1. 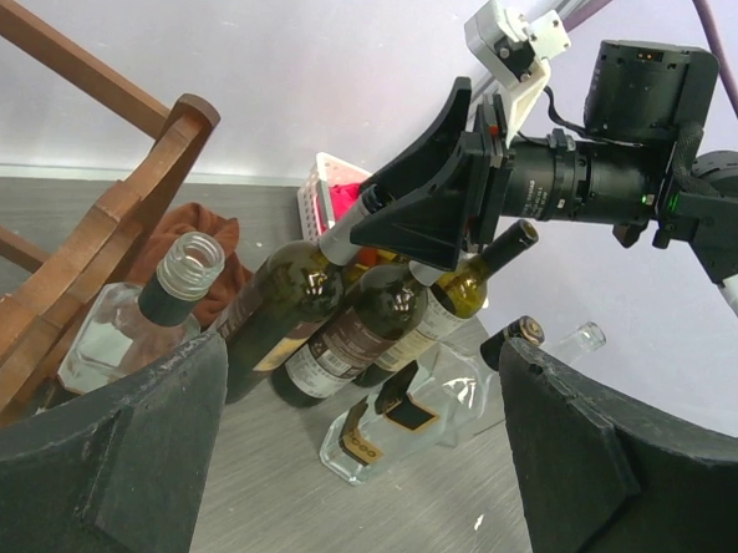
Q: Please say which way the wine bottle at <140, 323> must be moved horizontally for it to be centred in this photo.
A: right
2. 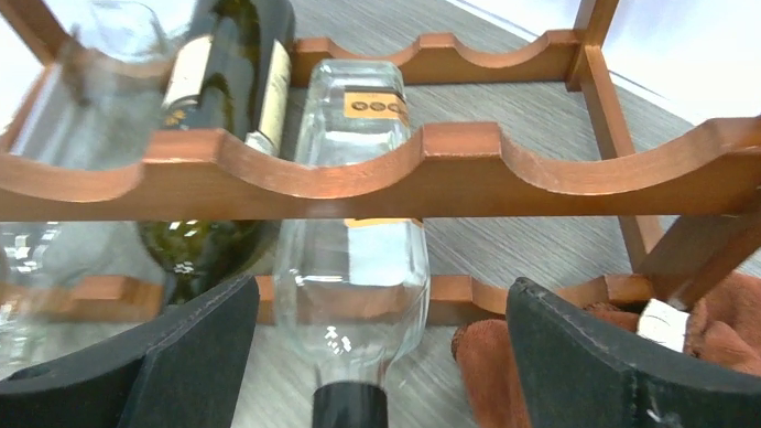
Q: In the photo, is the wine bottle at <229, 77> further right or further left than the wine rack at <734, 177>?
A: left
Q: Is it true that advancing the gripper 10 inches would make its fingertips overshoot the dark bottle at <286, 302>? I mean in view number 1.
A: yes
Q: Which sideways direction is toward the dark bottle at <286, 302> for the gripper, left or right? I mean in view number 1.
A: left
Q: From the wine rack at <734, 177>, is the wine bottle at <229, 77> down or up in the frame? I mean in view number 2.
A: up
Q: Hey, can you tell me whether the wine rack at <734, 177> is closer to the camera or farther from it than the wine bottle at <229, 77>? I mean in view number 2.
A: closer
